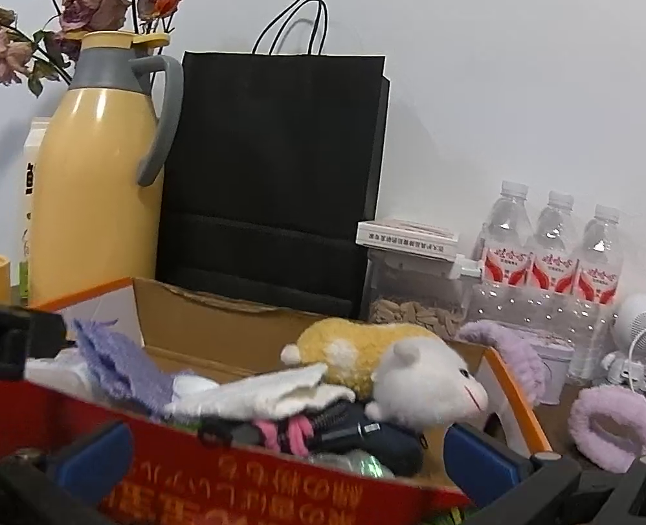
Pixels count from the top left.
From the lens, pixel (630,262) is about 55.0 cm away.
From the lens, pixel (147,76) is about 44.8 cm away.
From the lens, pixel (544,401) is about 45.9 cm away.
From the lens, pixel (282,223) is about 53.0 cm away.
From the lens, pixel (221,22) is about 62.9 cm away.
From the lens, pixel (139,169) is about 42.4 cm away.
